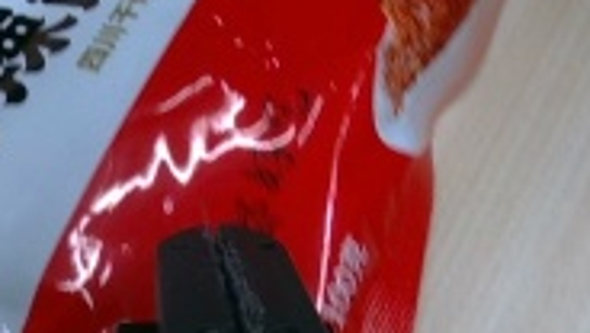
Report the point-to-point distance between the spot at <315, 94> and the spot at <588, 46>.
A: 0.16 m
B: 0.08 m
C: 0.63 m
D: 0.32 m
Answer: B
i need the depth for the spot at <588, 46>
A: 0.18 m
B: 0.28 m
Answer: A
Depth check: is the spot at <293, 100> in front of the spot at <495, 203> from the camera's point of view?
A: Yes
B: No
Answer: A
Work out how far the spot at <408, 142> is from the camera's viewpoint.
A: 0.15 m
B: 0.08 m
Answer: A
Tell me the distance from the viewpoint to the spot at <315, 94>.
A: 0.14 m
B: 0.22 m
Answer: A
Between the spot at <495, 203> and the spot at <331, 248>, how far is it? Roughly is fine.
Answer: 0.05 m
Give me the range from the camera to the spot at <331, 248>.
A: 0.25 m
B: 0.07 m
C: 0.13 m
Answer: C
